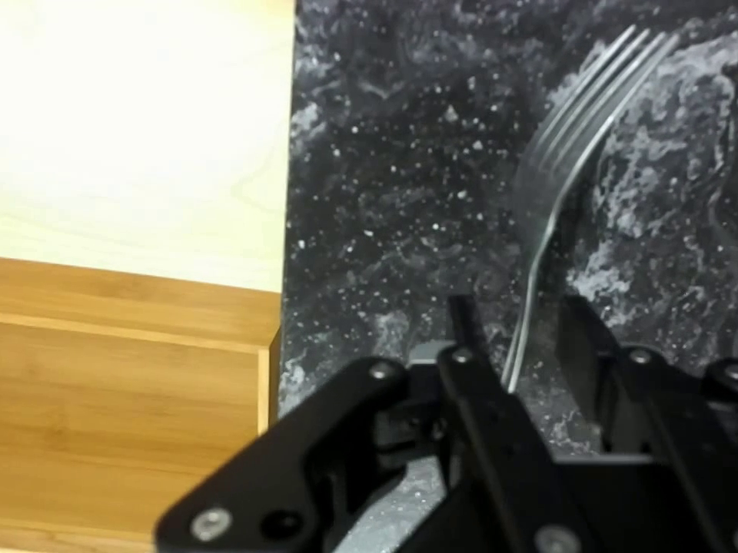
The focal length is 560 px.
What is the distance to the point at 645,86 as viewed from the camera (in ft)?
0.499

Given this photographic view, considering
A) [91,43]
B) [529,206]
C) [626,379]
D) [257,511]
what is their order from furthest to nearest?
[91,43] > [529,206] > [626,379] > [257,511]

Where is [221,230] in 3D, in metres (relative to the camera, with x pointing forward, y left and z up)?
(0.354, 0.089, 0.028)

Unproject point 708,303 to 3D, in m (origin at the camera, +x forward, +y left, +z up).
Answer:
(0.176, -0.111, -0.009)

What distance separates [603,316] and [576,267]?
0.021 m

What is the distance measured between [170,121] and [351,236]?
0.198 metres

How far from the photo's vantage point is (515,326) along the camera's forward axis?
0.612 ft

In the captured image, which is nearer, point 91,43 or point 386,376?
point 386,376

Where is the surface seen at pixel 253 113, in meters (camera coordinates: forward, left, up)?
(0.323, 0.064, 0.092)

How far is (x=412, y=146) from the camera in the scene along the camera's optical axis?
0.166m

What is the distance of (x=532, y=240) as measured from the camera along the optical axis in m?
0.174

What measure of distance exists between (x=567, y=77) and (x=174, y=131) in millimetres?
245

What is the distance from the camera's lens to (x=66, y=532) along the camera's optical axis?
0.374 meters

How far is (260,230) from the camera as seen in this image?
351mm

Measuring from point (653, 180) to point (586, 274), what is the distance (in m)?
0.035

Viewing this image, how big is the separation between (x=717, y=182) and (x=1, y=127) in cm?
36.4

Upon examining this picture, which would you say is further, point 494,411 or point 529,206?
point 529,206

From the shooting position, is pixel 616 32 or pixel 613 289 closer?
pixel 616 32

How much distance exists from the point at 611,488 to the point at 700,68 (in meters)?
0.122

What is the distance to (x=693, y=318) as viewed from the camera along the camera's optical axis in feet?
0.588

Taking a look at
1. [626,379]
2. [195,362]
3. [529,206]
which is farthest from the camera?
[195,362]

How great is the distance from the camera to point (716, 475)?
78 millimetres

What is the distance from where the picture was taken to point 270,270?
362 millimetres
